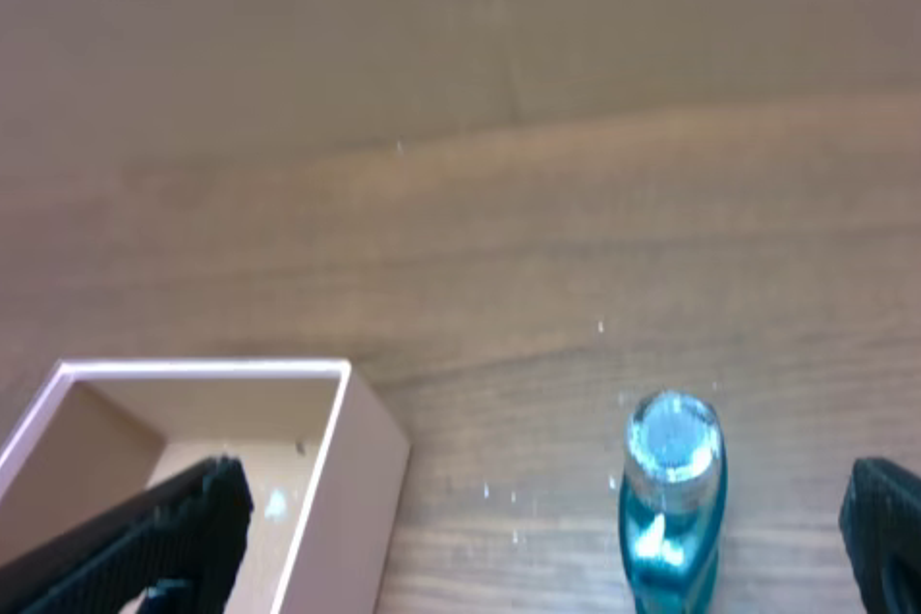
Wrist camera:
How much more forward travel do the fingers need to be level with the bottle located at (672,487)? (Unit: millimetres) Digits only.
78
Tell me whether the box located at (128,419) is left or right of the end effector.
left
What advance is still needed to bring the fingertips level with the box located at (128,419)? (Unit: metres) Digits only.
0.252
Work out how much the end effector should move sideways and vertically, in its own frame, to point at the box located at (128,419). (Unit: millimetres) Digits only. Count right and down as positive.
(-268, 189)
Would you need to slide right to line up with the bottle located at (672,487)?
yes
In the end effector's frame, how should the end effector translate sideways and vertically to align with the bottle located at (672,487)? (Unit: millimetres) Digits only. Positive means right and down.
(42, 74)
